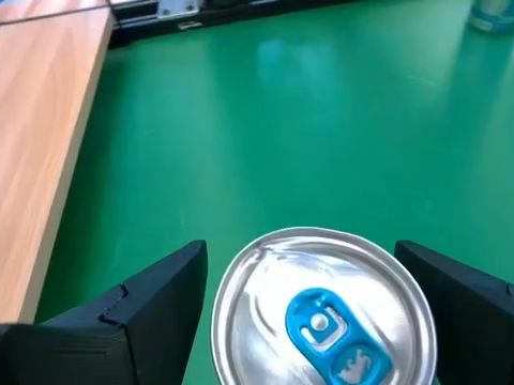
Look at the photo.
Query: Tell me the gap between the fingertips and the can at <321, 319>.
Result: Approximately 2.8 centimetres.
